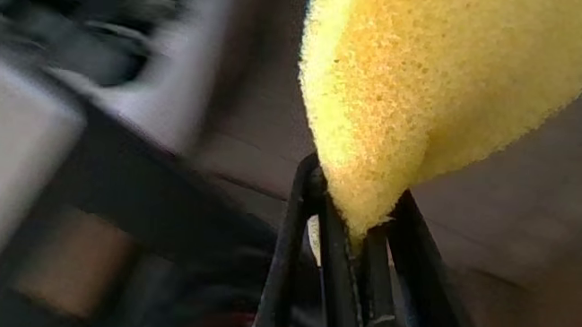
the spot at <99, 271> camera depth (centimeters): 31
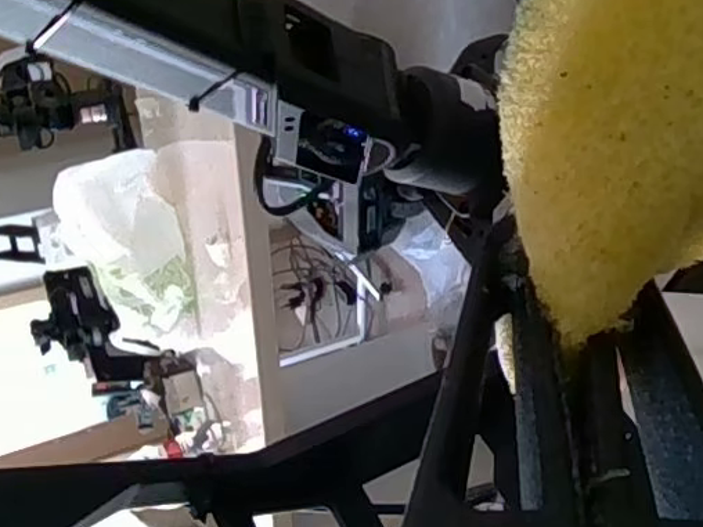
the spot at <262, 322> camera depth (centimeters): 152
